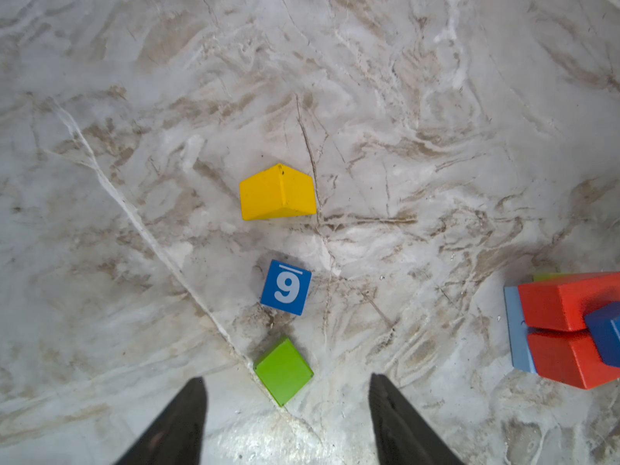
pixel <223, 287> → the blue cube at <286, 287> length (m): 0.05
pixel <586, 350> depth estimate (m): 0.18
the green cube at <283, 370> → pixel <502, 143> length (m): 0.27
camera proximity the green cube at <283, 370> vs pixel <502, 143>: green cube at <283, 370>
